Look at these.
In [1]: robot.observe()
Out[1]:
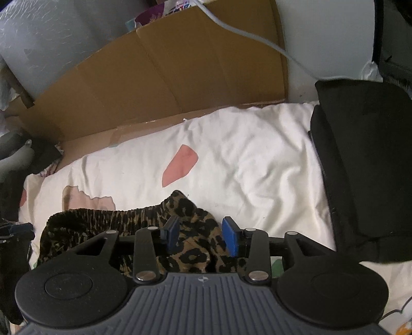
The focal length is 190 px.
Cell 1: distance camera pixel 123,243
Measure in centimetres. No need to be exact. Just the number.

8

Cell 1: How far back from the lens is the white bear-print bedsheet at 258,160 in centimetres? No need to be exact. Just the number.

27

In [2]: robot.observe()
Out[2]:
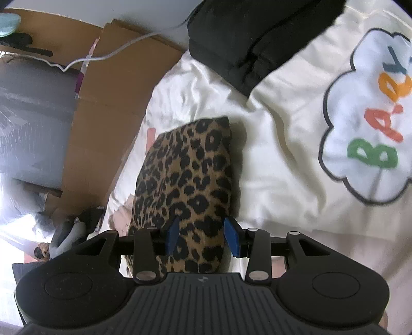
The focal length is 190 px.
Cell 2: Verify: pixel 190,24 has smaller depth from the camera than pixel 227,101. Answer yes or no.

No.

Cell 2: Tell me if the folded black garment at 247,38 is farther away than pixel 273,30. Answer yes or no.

Yes.

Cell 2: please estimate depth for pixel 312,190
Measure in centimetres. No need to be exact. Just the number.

14

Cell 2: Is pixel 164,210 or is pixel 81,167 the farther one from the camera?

pixel 81,167

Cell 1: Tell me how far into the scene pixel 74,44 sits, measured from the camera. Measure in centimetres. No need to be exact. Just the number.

32

